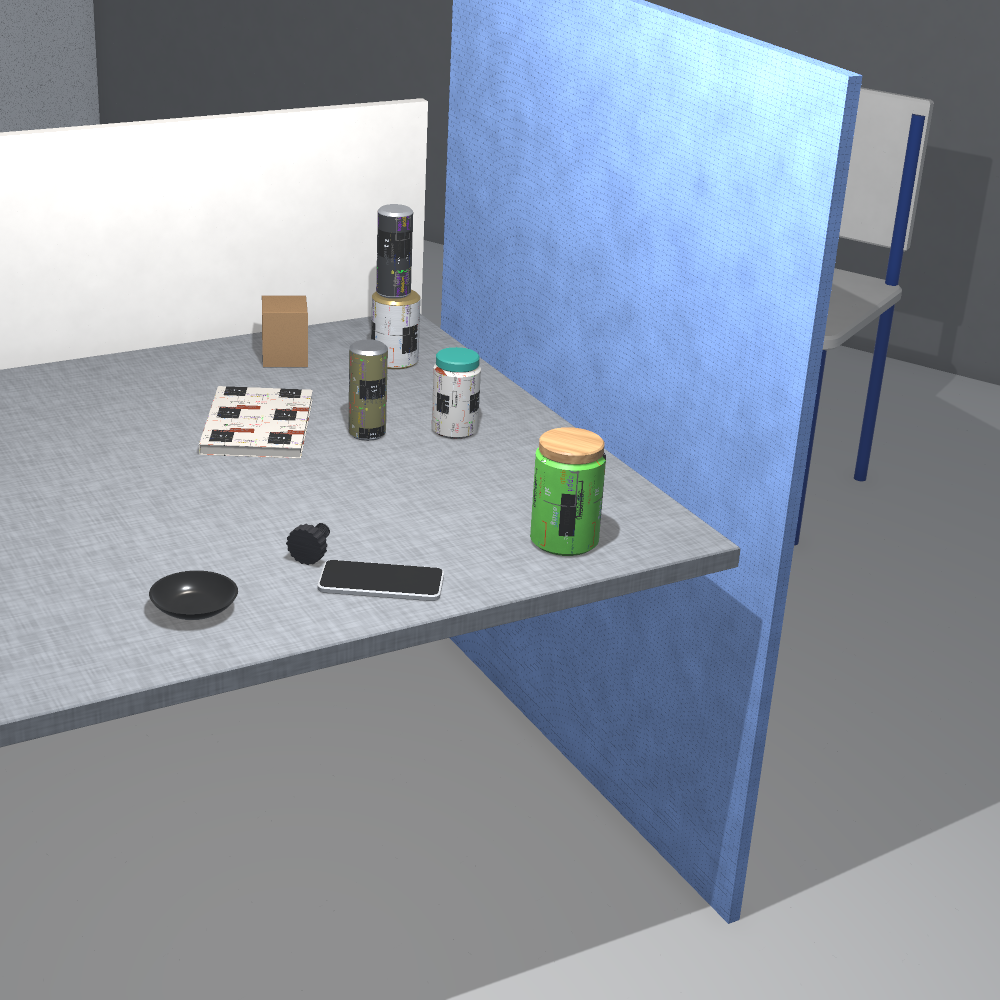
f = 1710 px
(1) Say whether the can at pixel column 397, row 328 is located less than 20 feet from the camera that shot this.
[A] Yes
[B] No
Solution: [A] Yes
(2) If I'm looking through this camera, how far away is the bolt at pixel column 308, row 543?
[A] 12.1 feet
[B] 6.7 feet
Solution: [B] 6.7 feet
(3) What's nearer the camera in this picture, the spot at pixel column 463, row 336 or the spot at pixel column 555, row 513?
[A] the spot at pixel column 463, row 336
[B] the spot at pixel column 555, row 513
Solution: [B] the spot at pixel column 555, row 513
(4) What's the camera's distance to the spot at pixel column 749, row 174?
[A] 3.4 feet
[B] 6.9 feet
Solution: [B] 6.9 feet
(5) How much distance separates the camera from the spot at pixel column 380, row 403?
[A] 7.8 feet
[B] 5.4 feet
Solution: [A] 7.8 feet
